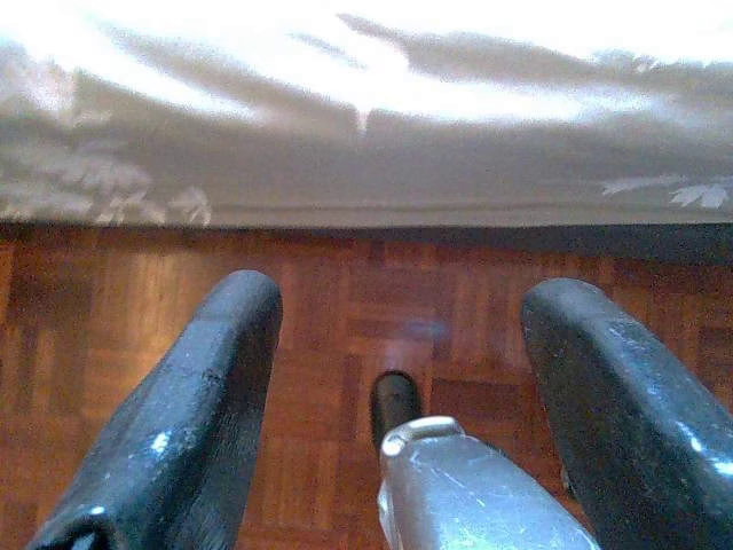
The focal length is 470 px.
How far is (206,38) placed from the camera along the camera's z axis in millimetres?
244

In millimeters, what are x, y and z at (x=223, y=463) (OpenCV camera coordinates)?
(-20, 27, 65)

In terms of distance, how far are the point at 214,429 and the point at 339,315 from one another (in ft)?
1.995

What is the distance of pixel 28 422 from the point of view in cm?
68.5

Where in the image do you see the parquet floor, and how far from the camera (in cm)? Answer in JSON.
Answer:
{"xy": [116, 298], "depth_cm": 67.2}

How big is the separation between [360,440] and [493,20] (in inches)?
22.74

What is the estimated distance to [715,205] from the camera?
1.205 feet

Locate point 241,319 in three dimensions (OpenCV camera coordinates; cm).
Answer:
(-2.1, 0.7, 7.8)

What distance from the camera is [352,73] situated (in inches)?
9.57

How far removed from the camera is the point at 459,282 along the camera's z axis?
2.191 feet

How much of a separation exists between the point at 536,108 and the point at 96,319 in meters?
0.670

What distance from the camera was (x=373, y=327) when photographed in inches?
26.21

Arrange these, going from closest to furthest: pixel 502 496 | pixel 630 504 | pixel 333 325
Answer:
1. pixel 630 504
2. pixel 502 496
3. pixel 333 325

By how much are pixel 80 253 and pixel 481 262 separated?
597 mm

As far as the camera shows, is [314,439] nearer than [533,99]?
No

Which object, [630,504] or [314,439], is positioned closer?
[630,504]

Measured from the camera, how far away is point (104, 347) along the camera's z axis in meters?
0.677

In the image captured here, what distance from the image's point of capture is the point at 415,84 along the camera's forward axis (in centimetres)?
24.6
